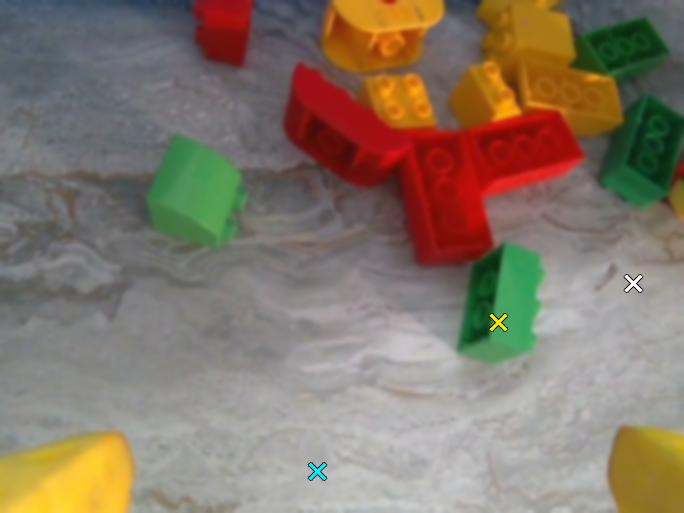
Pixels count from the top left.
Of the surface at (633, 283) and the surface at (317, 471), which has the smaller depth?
surface at (317, 471)
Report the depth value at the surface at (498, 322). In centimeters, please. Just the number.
20.8
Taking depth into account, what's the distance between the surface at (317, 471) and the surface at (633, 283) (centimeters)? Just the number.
20.3
